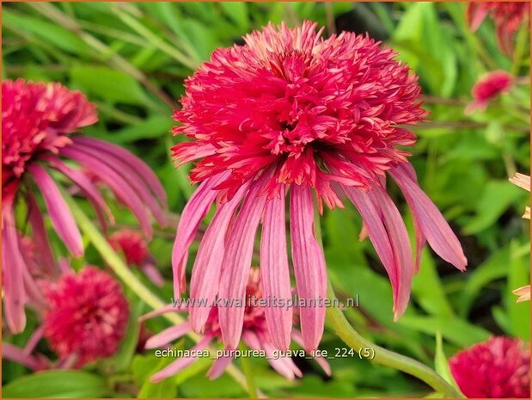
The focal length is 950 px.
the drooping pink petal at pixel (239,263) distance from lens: 189 millimetres.
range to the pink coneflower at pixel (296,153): 189 millimetres.
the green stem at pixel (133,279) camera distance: 257 millimetres.
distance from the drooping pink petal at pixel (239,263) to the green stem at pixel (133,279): 75 millimetres.
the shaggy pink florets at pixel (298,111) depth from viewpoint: 194 millimetres.
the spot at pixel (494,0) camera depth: 385 millimetres.
